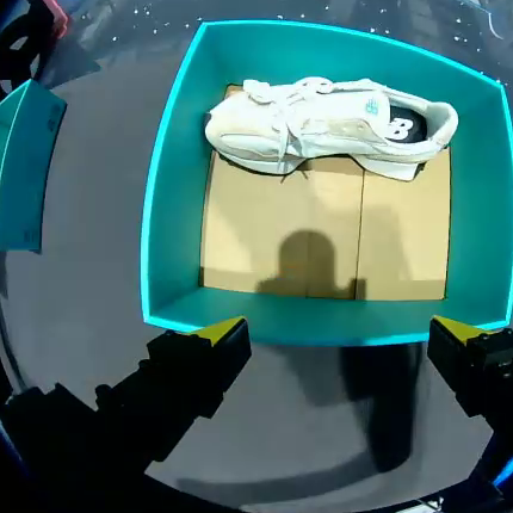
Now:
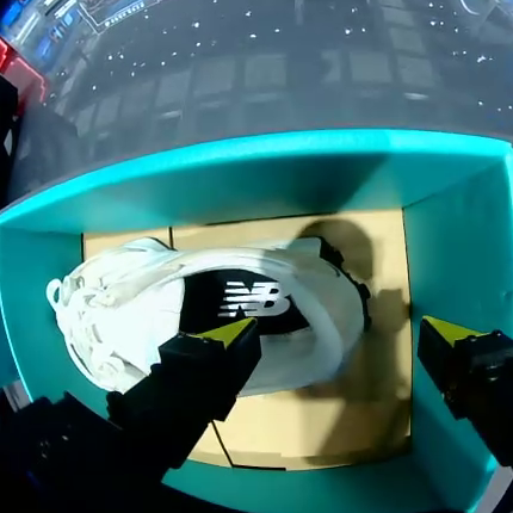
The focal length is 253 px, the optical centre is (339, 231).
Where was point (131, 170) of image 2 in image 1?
[393, 43]
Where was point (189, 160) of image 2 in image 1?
[417, 51]
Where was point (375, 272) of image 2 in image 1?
hidden
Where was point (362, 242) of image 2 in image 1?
hidden
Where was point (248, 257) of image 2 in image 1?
[409, 96]
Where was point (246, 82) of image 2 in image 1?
hidden
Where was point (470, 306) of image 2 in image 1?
[489, 148]
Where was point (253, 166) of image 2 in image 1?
[431, 62]
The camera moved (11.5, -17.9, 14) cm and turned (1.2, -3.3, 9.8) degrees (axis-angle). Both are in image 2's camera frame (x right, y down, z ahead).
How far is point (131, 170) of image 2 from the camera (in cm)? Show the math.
Same point in image 1: (393, 43)
Lens distortion: too large to triangulate
Estimated depth ≈ 7.0 cm
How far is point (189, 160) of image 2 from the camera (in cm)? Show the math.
Same point in image 1: (417, 51)
Lens distortion: too large to triangulate
Estimated depth ≈ 7.4 cm
